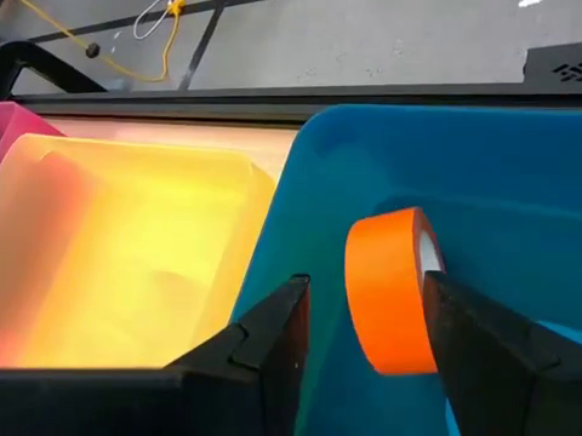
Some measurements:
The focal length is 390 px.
Depth-wise, the orange tape roll at pixel (387, 291) or the surface at (194, 162): which comes first? Tell me briefly.
The orange tape roll at pixel (387, 291) is the nearer one.

depth of the surface at (338, 371)
Tell me briefly.
About 18.5 cm from the camera.

Hey, which is nearer the camera, the surface at (38, 231) or the surface at (323, 130)? Tell me briefly.
The surface at (323, 130).

Would you say the surface at (67, 284) or the surface at (148, 260) is farther from the camera? Tell me briefly.
I think the surface at (67, 284).

How far away from the viewer does the surface at (110, 217) sit? Tell me briefly.
I'd estimate 33.0 cm.

